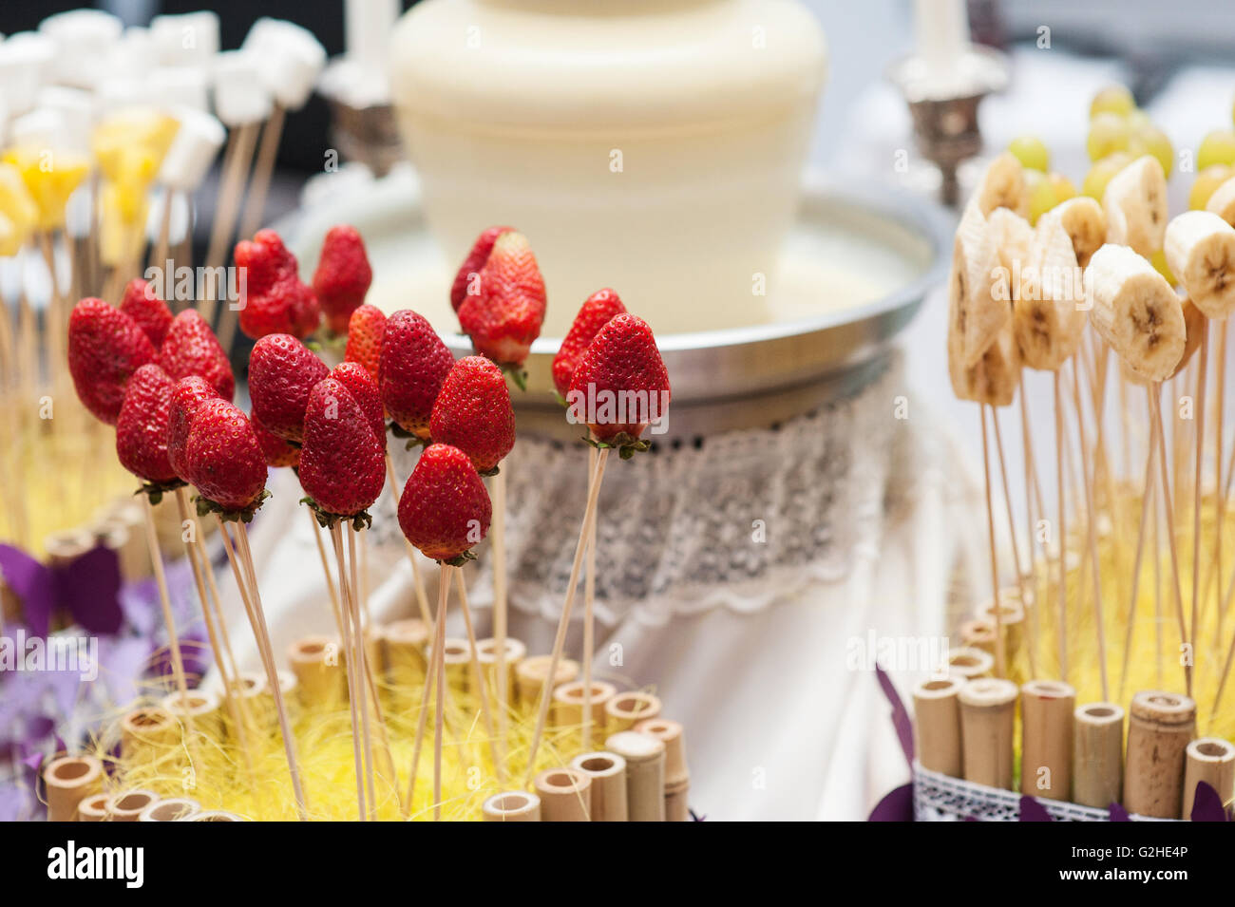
To grasp the red strawberry at (340, 453), what opening width is needed? Measure in inches.
0.9
how big is the red strawberry at (340, 453) lengthwise
Measure in inches.
1.5
Please estimate the real-world length of the banana slice on skewer at (975, 290), taking its longest visible dimension. Measure in inches.
1.9
Width across the wooden skewer at (1198, 489), please. Measure in inches.
0.1
How far is it from the strawberry on skewer at (617, 425) over to the red strawberry at (340, 453)? Measure in inches.
3.3
